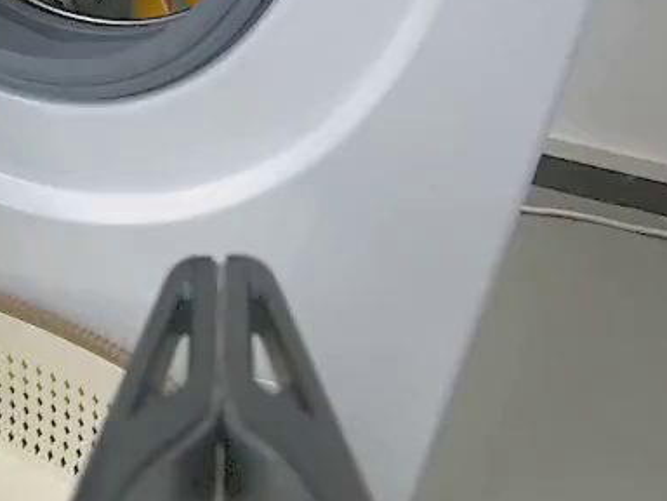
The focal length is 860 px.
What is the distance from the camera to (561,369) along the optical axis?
2.785 ft

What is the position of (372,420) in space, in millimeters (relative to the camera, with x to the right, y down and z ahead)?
(25, 113, 581)

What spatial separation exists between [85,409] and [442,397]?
254 mm

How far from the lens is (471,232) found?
0.470 metres

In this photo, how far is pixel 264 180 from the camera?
1.613ft

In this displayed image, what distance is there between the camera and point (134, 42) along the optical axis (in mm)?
489

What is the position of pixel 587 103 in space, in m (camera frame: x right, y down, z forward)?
(0.278, -0.163, 0.995)

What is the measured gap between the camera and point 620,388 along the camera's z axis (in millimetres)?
838

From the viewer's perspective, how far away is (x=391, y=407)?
570 mm

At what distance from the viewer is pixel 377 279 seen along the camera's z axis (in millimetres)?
507

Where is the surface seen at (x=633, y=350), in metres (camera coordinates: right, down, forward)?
(0.287, 0.097, 0.881)

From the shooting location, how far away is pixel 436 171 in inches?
17.89

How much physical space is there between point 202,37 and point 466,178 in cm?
16.0

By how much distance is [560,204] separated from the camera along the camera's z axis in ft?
3.426
